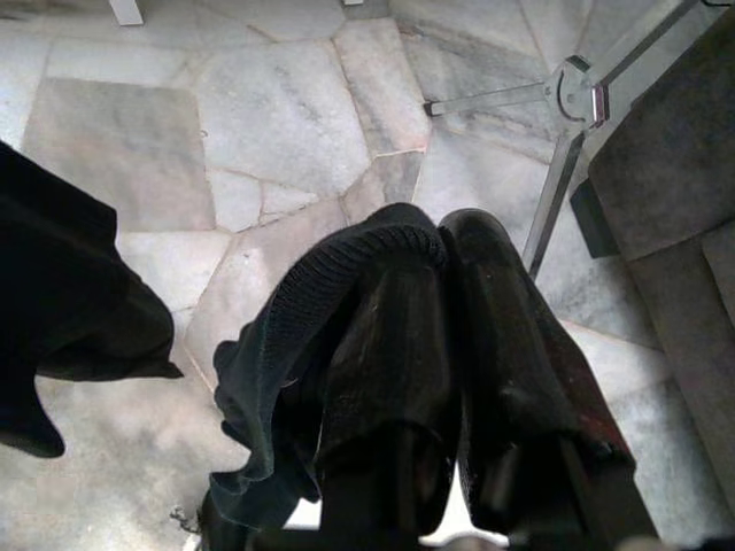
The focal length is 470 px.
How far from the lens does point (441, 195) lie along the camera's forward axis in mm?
828

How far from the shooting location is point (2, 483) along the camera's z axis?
577 millimetres

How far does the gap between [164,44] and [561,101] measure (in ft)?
2.269

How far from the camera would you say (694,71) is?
578 millimetres

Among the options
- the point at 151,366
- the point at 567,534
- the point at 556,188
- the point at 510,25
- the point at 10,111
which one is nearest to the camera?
the point at 567,534

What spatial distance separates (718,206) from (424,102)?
0.509 metres

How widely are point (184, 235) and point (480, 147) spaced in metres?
0.551

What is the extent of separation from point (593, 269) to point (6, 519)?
0.945 meters

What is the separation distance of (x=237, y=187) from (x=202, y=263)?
140mm

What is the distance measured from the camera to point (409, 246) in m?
0.078

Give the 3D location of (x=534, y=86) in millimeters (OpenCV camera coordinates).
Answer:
(205, -228, 577)

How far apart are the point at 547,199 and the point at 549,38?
0.593 meters

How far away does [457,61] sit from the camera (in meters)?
0.929

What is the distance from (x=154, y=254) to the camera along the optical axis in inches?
27.76

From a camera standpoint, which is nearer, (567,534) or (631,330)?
(567,534)

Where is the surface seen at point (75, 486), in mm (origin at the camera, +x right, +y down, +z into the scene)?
(-376, 276, 591)

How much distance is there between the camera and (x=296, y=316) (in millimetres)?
92

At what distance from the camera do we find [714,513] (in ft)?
2.458

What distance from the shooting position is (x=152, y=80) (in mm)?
802

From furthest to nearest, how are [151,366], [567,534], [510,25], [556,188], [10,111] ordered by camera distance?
[510,25]
[10,111]
[556,188]
[151,366]
[567,534]

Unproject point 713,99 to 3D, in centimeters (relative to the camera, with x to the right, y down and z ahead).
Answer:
(41.4, -20.6, 55.9)

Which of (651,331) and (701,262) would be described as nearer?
(701,262)
